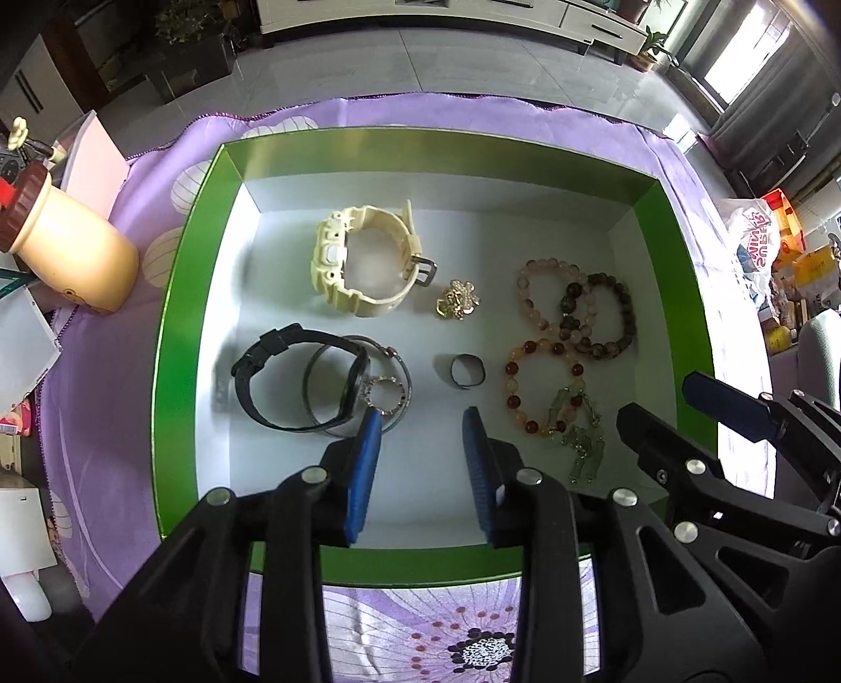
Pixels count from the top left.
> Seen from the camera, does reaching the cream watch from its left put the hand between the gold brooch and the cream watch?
no
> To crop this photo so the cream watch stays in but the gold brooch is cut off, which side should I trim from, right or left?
right
